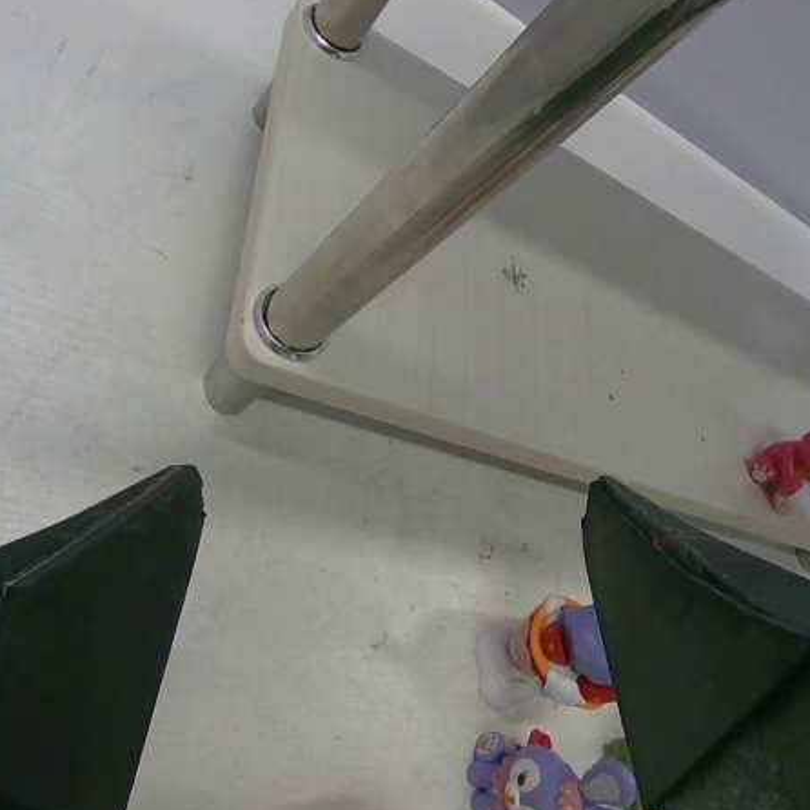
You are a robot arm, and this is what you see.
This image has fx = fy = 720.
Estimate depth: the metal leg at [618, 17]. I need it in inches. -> Approx. 5.4 inches.
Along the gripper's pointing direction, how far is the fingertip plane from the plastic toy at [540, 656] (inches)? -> Approx. 1.1 inches.
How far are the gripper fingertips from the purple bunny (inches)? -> Approx. 7.7 inches.
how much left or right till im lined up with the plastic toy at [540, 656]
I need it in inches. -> Right: 2.3 inches.
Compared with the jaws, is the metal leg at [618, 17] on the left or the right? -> Right.
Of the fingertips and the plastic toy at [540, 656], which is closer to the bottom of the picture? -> The plastic toy at [540, 656].
